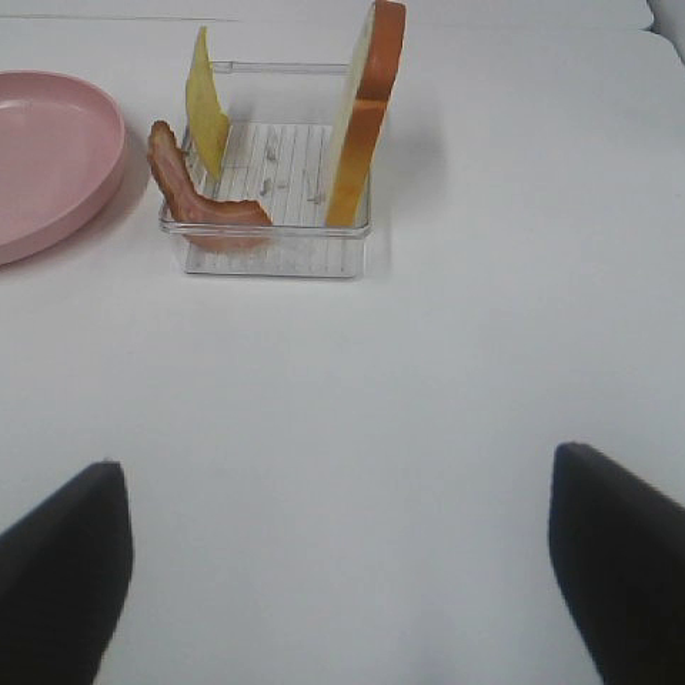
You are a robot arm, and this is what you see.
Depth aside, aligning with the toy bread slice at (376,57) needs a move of 3.3 cm right and 6.5 cm up.
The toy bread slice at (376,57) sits 40.8 cm from the camera.
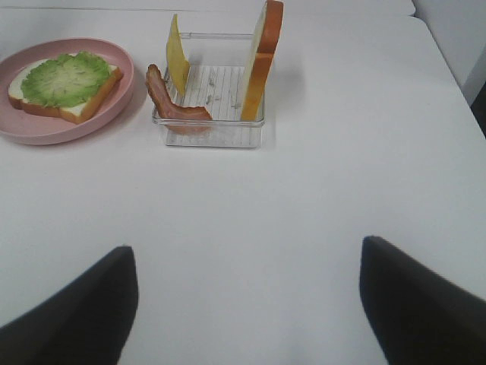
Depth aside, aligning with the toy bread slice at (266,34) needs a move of 3.2 cm right and 6.1 cm up.
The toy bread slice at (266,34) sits 40.9 cm from the camera.
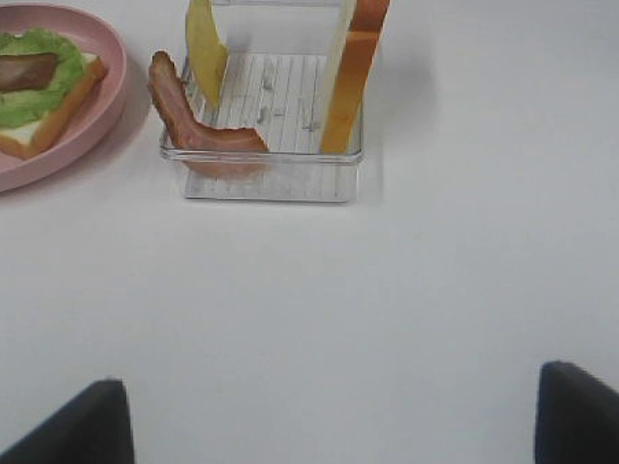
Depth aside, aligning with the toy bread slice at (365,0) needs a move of 3.2 cm right and 5.9 cm up.
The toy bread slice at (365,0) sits 41.0 cm from the camera.
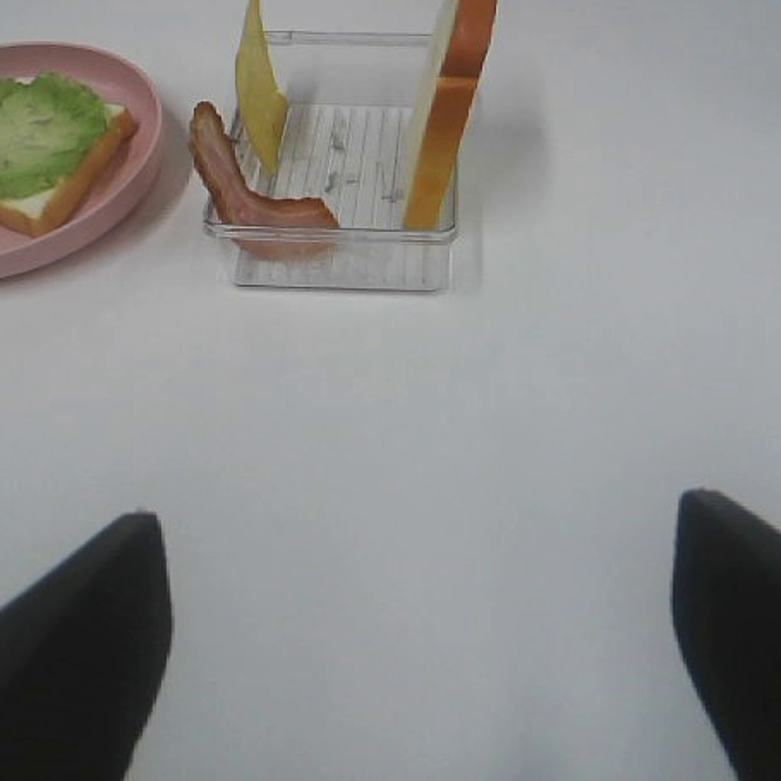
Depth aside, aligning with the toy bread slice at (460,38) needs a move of 3.2 cm right and 5.9 cm up.
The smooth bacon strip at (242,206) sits 45.0 cm from the camera.
